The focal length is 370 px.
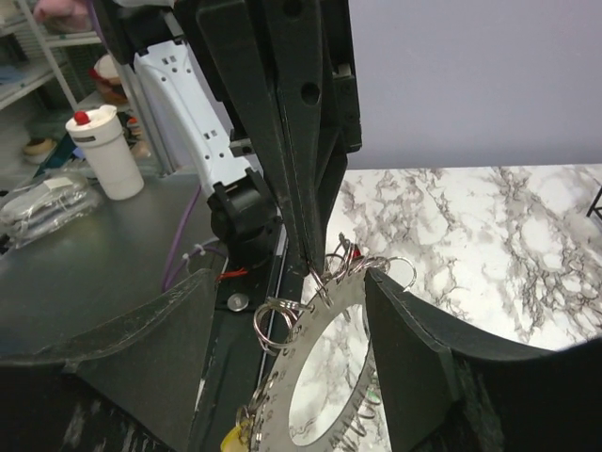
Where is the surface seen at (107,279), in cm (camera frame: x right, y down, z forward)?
(-30.9, 8.1, 57.9)

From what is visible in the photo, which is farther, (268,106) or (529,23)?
(529,23)

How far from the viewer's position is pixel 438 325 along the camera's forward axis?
86 mm

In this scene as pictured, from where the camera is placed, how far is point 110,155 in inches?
26.81

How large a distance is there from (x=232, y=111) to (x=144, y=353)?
14.9cm

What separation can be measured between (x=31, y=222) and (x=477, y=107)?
2.724ft

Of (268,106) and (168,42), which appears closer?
(268,106)

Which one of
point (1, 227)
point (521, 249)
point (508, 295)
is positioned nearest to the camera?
point (508, 295)

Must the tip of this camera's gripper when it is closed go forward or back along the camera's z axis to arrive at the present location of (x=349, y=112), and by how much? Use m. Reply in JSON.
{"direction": "forward", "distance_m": 0.048}

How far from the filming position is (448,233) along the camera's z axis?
58.2cm

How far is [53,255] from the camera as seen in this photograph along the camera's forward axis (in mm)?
633

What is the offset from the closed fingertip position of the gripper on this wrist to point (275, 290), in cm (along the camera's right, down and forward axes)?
(-3.4, 6.9, 37.8)

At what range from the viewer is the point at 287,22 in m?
0.144

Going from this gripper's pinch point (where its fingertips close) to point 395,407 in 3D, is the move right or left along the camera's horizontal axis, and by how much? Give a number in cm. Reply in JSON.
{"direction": "right", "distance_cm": 3.2}

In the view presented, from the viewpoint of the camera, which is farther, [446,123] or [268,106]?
[446,123]

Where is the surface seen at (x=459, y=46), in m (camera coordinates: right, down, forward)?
(0.260, -0.302, 0.609)

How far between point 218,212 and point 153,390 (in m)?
0.401

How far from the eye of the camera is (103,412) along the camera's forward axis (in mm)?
66

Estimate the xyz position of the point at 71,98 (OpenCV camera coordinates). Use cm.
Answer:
(-143.8, -80.1, 225.9)

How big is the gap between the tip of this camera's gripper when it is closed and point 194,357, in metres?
0.047

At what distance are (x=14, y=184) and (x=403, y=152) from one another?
8.283 feet

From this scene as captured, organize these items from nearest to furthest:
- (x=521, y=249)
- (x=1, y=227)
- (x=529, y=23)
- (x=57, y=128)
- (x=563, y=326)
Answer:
(x=563, y=326)
(x=521, y=249)
(x=529, y=23)
(x=1, y=227)
(x=57, y=128)

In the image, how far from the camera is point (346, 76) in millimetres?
183

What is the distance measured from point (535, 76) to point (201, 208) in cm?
63.3

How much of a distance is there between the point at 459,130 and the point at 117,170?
66.0 cm

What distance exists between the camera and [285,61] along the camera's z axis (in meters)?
0.152

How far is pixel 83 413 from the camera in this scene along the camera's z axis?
6.1 centimetres
